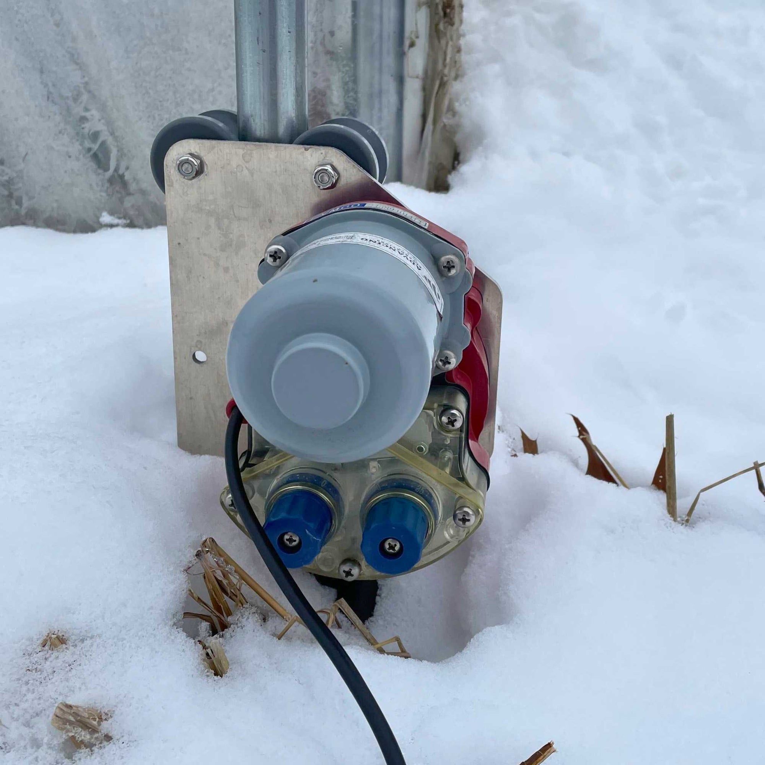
(1) Need to know the nearer one: the clear polycarbonate gearbox housing or the stainless steel mounting plate.
a: the clear polycarbonate gearbox housing b: the stainless steel mounting plate
Solution: a
(2) Need depth of the spot at pixel (416, 450) from the camera.
a: 0.233 m b: 0.485 m
Solution: b
(3) Assess if the spot at pixel (379, 547) is at a larger distance from the camera than the spot at pixel (260, 108).
a: Yes b: No
Solution: b
